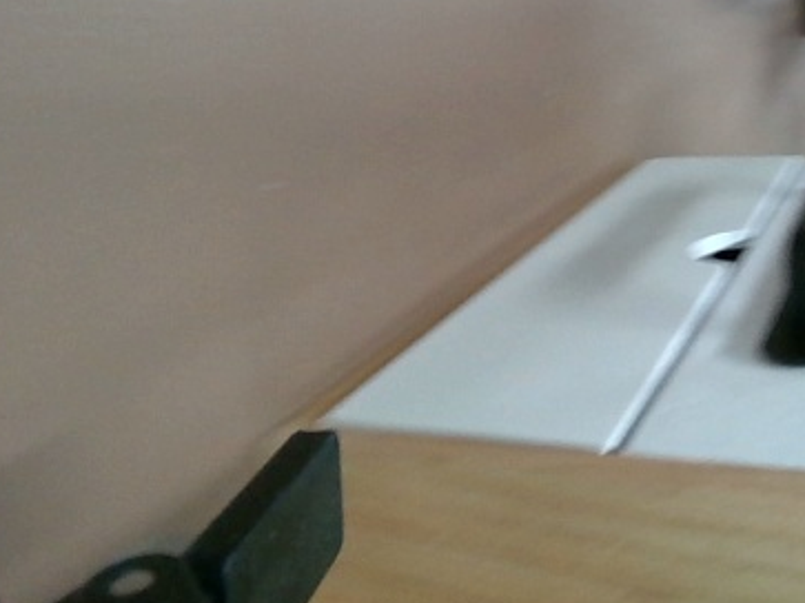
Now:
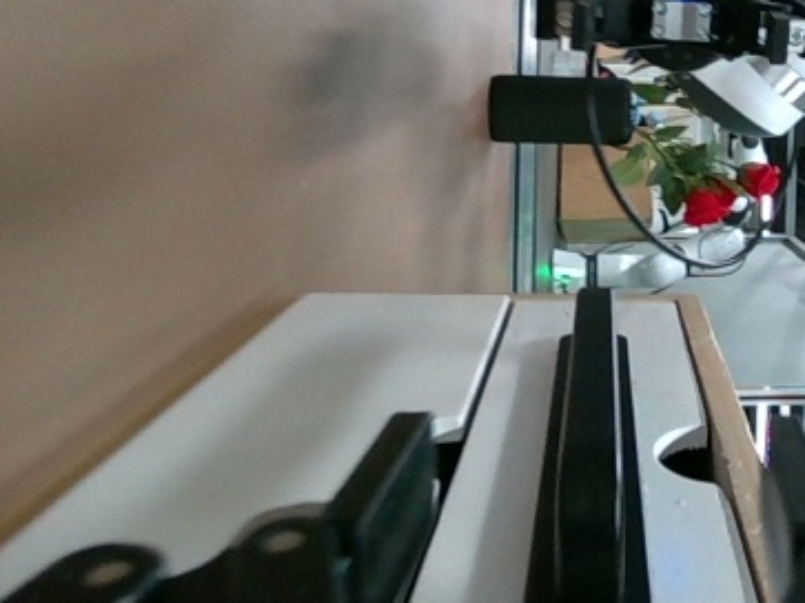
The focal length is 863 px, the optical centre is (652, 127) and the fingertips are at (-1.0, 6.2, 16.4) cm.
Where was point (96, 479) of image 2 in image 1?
[519, 266]
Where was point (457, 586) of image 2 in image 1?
[735, 314]
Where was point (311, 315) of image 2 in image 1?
[650, 173]
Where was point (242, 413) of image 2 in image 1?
[604, 230]
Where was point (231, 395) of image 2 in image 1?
[597, 221]
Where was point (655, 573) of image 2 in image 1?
out of view
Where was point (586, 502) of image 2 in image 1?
[802, 266]
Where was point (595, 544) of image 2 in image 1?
out of view
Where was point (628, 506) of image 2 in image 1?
out of view
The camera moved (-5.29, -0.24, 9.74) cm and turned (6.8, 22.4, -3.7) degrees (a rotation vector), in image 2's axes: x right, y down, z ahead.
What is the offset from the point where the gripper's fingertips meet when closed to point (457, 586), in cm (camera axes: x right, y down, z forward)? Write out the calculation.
In image 1: (735, 314)
Lens distortion: small
Corrected for the turn = (735, 314) rotated by (-6.8, -22.4, 3.7) degrees = (369, 431)
Shift in y = 431 - 586 = -155 px
Pixels from centre = 431 - 127 = 304 px
Depth = (focal length · move down - pixels from centre · move ahead) / shift = (863 · (-0.24) - 304 · 9.74) / (-155) = (-207.12 - 2960.96) / (-155) = -3168.08 / (-155) = 20.4 cm
Right of the camera = (x - centre x) · depth / focal length = (457 - 652) · 20.4 / 863 = -4.6 cm
Down from the camera = (y - centre y) · depth / focal length = (586 - 127) · 20.4 / 863 = 10.9 cm
From the fingertips = (right, down, depth) - fingertips = (-4.6, 10.9, 20.4) - (-1.0, 6.2, 16.4) = (-3.6, 4.7, 4.0) cm
Between the fingers? no
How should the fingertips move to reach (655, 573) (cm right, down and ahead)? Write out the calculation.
In image 1: out of view, so can't triangulate
Estimated depth ≈ 20.7 cm
Right of the camera = (x - centre x) · depth / focal length = (655 - 652) · 20.7 / 863 = 0.1 cm
Down from the camera = (y - centre y) · depth / focal length = (573 - 127) · 20.7 / 863 = 10.7 cm
From the fingertips = (right, down, depth) - fingertips = (0.1, 10.7, 20.7) - (-1.0, 6.2, 16.4) = (1.1, 4.5, 4.3) cm
Between the fingers? no
